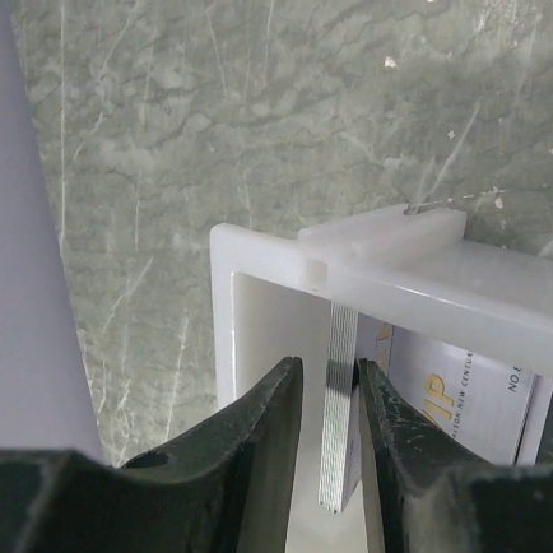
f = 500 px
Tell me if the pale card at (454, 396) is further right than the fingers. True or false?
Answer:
True.
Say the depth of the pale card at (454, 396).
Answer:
The distance from the camera to the pale card at (454, 396) is 169 mm.
